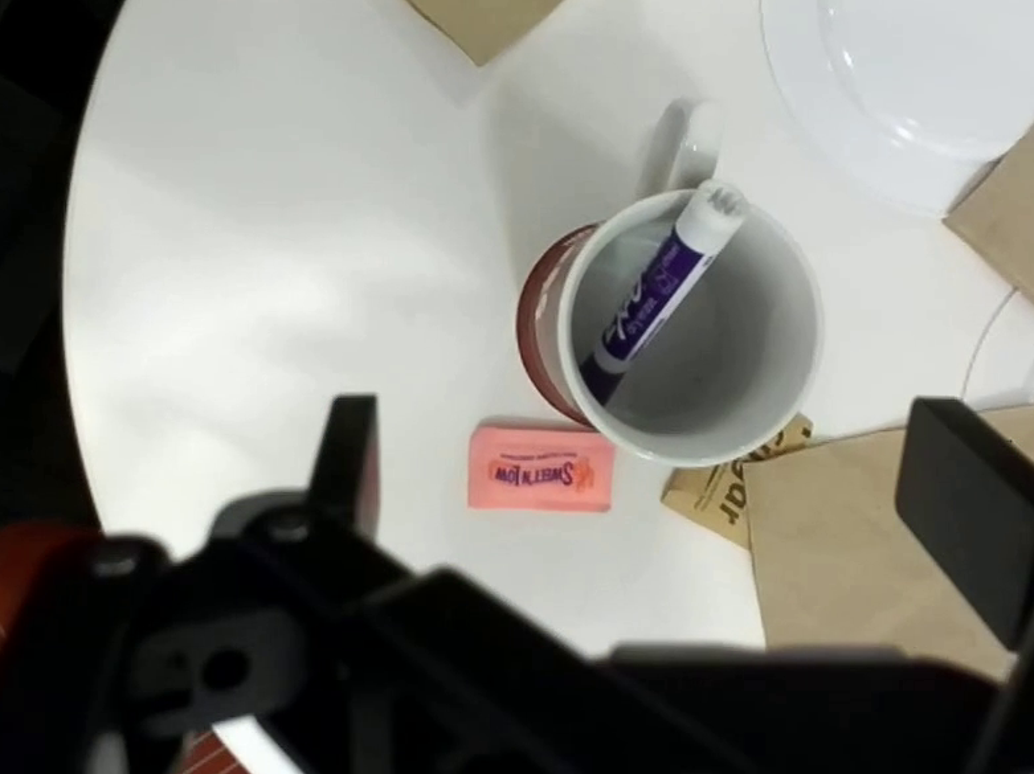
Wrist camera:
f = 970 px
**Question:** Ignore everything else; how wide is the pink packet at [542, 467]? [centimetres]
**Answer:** approx. 3.7cm

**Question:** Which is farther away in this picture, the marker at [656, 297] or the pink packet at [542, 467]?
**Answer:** the pink packet

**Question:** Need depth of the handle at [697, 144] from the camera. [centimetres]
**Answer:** approx. 33.5cm

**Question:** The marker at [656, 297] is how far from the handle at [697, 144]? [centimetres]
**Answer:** approx. 5.4cm

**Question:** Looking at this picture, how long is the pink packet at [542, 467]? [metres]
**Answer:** approx. 0.064m

